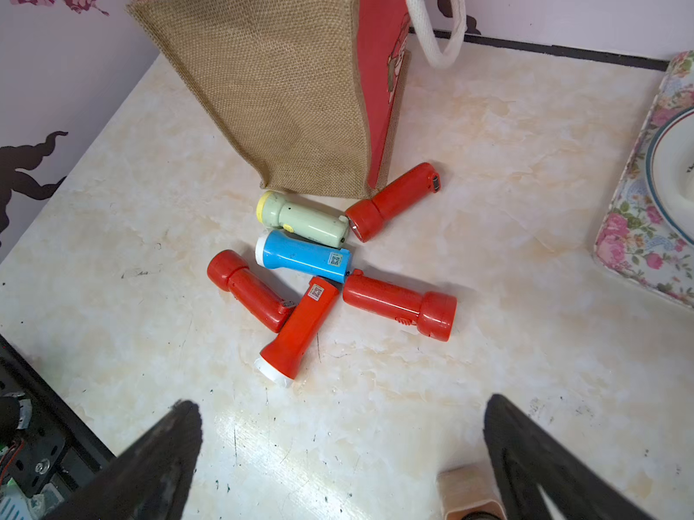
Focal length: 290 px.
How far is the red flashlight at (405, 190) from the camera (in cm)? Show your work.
Physical span: about 12.3 cm
Opposite edges: (352, 228), (435, 169)
Apparent span = sqrt((435 - 352)^2 + (228 - 169)^2) = 102 px
Distance from the camera = focal length * physical span / apparent span = 290 * 12.3 / 102 = 35.0 cm
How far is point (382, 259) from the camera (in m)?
0.37
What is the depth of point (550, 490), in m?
0.07
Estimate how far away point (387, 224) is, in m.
0.38
